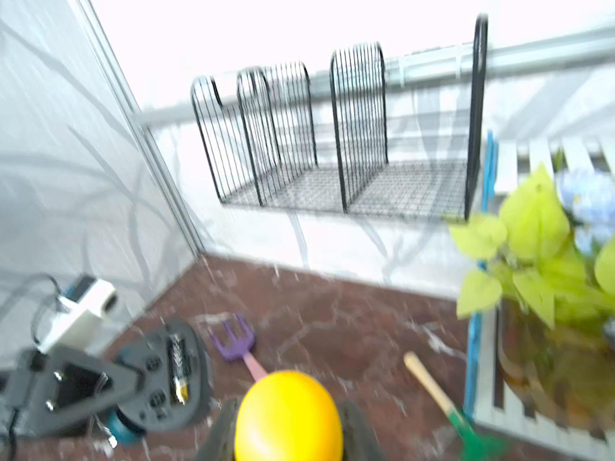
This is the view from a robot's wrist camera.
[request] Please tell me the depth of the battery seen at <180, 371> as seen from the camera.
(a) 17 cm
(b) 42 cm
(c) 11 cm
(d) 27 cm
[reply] (d) 27 cm
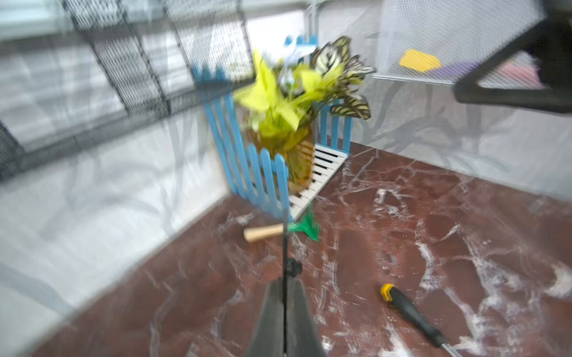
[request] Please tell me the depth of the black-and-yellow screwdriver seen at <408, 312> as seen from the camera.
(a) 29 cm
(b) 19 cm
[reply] (a) 29 cm
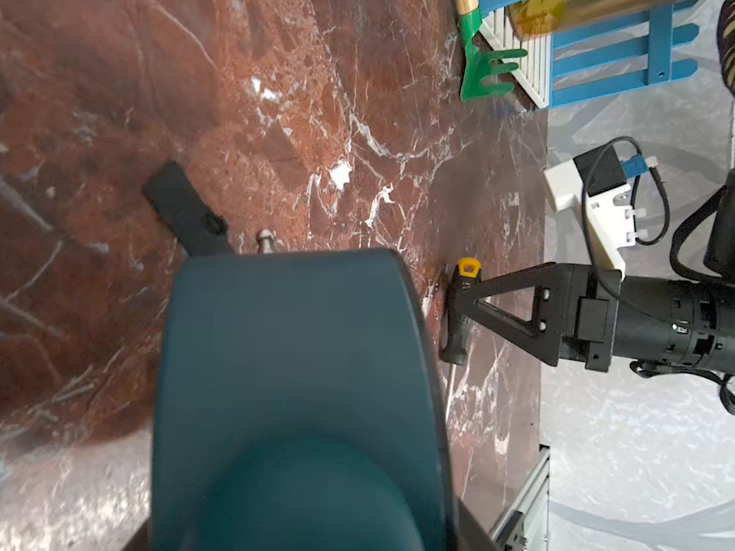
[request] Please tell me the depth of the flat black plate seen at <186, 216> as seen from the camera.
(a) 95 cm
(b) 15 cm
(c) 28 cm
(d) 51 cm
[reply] (b) 15 cm
